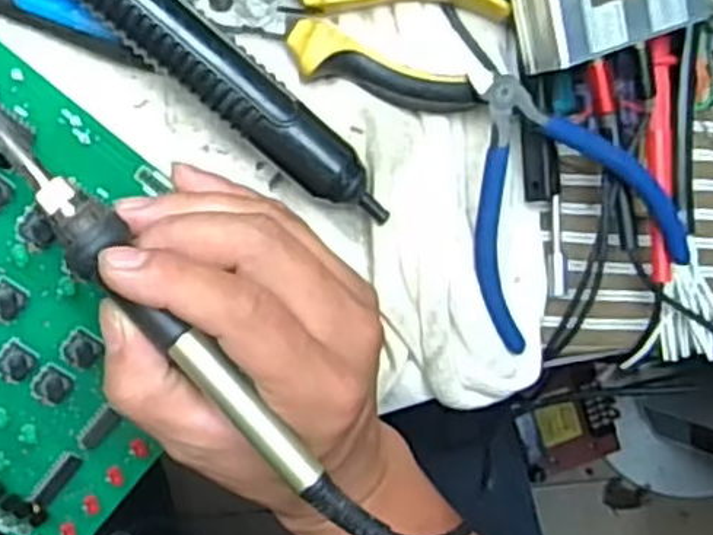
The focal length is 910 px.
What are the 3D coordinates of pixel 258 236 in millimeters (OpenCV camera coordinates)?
(-32, -9, 298)

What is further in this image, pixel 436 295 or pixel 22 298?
pixel 436 295

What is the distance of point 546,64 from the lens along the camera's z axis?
0.364 meters

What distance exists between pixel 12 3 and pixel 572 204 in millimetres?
248

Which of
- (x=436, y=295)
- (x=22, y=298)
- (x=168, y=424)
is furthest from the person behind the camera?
(x=436, y=295)

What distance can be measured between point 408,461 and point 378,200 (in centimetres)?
10.8

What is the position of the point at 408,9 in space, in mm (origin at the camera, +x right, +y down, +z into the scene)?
(19, -102, 389)

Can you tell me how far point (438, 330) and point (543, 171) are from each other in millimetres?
77

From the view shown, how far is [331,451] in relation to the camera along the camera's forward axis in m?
0.306

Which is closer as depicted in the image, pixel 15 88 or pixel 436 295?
pixel 15 88

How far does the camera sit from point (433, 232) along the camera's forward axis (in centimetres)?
38.0

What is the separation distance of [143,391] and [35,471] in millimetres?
97

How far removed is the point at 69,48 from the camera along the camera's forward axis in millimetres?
369

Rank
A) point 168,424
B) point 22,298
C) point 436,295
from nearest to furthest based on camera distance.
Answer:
point 168,424
point 22,298
point 436,295

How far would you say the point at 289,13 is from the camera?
0.367m

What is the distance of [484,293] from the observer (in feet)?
1.271

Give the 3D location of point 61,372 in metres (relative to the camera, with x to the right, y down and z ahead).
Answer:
(-0.116, 0.041, 0.345)

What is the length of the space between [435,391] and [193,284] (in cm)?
15.5

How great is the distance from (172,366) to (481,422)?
27.7 cm

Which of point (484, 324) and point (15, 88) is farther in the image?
point (484, 324)

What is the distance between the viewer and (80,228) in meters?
0.285

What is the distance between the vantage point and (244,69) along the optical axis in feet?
1.134

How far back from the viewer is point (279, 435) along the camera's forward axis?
0.962 feet
